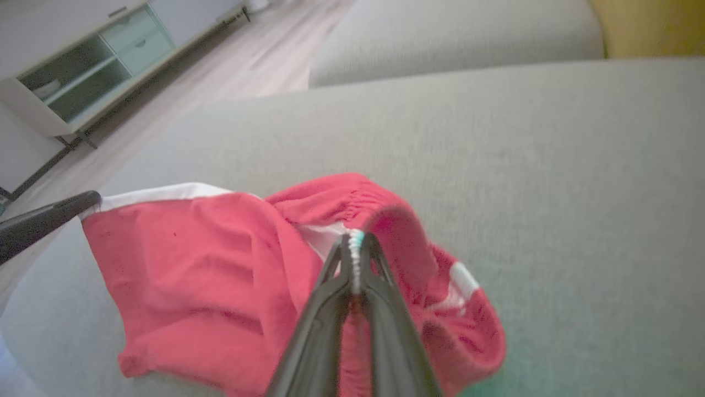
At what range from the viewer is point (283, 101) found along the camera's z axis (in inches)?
16.66

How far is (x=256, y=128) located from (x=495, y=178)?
0.314 m

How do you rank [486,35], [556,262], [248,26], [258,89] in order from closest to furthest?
1. [556,262]
2. [486,35]
3. [258,89]
4. [248,26]

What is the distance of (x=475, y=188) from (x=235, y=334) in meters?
0.193

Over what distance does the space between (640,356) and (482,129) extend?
0.193 meters

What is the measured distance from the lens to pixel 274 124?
37.0cm

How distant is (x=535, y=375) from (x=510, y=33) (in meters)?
0.518

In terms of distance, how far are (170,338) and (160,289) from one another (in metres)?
0.034

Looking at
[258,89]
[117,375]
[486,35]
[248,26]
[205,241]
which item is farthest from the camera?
[248,26]

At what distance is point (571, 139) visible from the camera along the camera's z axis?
0.211 m

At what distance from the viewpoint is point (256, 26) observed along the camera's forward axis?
2.465 metres

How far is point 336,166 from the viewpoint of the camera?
26.9cm

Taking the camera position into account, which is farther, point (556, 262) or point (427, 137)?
point (427, 137)

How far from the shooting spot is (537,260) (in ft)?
0.538

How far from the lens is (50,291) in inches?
12.22

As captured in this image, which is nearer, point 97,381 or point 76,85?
point 97,381

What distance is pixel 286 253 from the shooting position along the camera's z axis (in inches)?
5.43

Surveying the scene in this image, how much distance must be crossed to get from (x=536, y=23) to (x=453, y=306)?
52.5cm

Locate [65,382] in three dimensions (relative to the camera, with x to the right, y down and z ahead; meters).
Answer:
(-0.272, 0.153, 0.238)

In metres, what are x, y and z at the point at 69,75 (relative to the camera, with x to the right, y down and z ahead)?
(-1.743, -0.888, 1.557)

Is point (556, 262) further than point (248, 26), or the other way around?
point (248, 26)

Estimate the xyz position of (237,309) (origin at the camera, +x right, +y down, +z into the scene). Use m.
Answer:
(-0.067, 0.051, 0.155)

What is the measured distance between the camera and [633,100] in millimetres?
224
